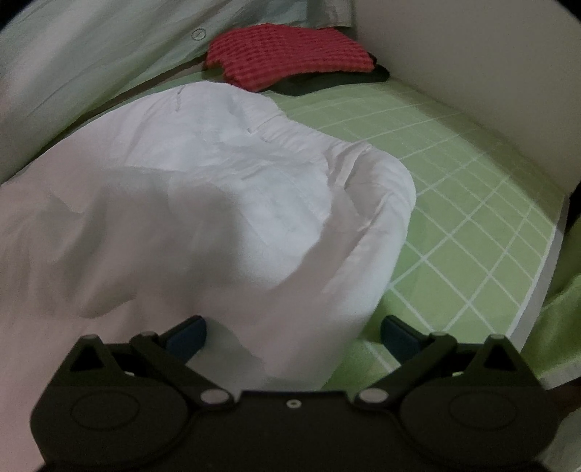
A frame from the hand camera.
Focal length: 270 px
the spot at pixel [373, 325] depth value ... 5.8 in
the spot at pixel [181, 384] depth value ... 2.3 in
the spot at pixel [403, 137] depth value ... 10.9 in
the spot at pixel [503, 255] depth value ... 7.0 in
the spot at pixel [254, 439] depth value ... 1.7 in
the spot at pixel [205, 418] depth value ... 1.8 in
